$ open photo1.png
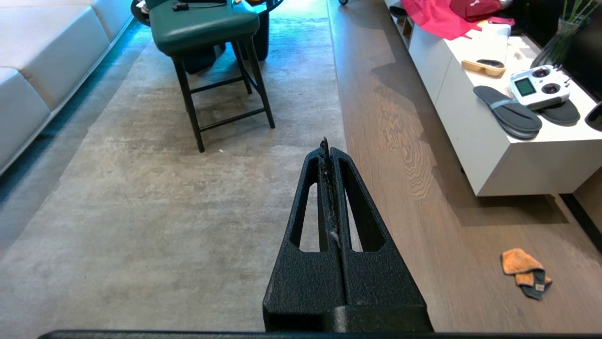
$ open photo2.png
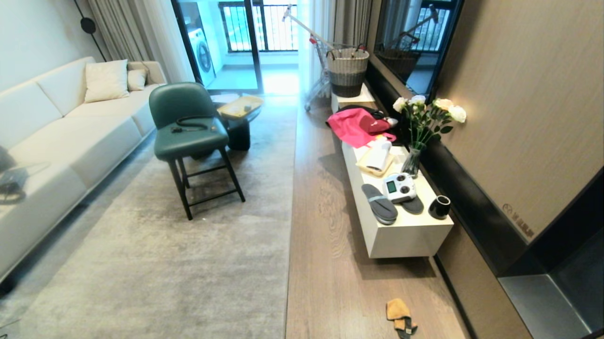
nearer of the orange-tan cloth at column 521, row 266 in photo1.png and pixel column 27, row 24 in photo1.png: the orange-tan cloth at column 521, row 266 in photo1.png
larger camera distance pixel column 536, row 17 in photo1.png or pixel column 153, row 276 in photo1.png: pixel column 536, row 17 in photo1.png
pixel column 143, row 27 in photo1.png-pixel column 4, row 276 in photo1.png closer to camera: pixel column 4, row 276 in photo1.png
